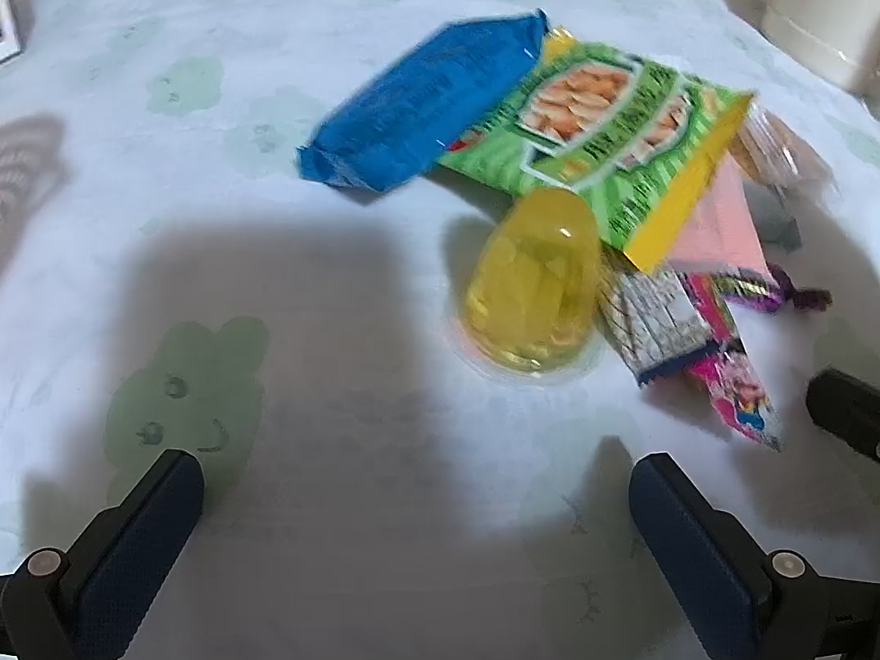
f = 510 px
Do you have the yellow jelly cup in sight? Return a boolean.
true
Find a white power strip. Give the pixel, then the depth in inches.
white power strip not found
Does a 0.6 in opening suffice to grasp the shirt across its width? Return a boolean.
not found
